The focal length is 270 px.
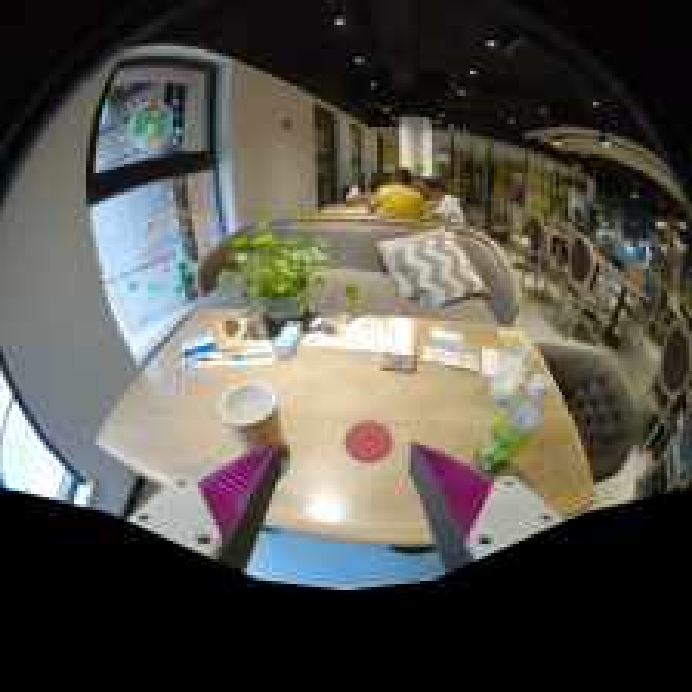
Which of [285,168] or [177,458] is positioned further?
[285,168]

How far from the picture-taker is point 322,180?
3861 millimetres

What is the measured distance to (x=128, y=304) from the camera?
1050 mm

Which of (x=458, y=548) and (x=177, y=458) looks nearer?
(x=458, y=548)

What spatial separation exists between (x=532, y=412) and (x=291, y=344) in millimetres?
544

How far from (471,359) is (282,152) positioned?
107.69 inches

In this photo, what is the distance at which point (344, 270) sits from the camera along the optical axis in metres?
1.67

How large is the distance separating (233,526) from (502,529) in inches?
3.54

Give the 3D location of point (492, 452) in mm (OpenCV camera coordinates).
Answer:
(230, 171, 358)

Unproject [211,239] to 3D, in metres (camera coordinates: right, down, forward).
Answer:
(-1.023, -0.790, 1.732)

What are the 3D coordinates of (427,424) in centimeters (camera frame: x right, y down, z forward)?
(15.8, 15.8, 50.0)

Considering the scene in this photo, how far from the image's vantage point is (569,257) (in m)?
1.83

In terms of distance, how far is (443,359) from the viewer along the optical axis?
2.147 feet

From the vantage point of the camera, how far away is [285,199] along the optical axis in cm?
251.5

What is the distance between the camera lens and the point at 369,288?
4.834 ft

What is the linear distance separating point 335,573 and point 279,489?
2.286 ft

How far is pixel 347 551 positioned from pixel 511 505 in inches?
40.73

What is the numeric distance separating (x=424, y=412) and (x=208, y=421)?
453 millimetres

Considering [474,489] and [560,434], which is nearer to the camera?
[474,489]

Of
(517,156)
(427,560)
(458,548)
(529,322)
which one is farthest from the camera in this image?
(517,156)

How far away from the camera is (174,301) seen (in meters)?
1.45

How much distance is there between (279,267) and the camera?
2.144 feet

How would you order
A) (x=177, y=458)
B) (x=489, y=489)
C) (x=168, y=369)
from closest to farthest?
(x=489, y=489) < (x=177, y=458) < (x=168, y=369)
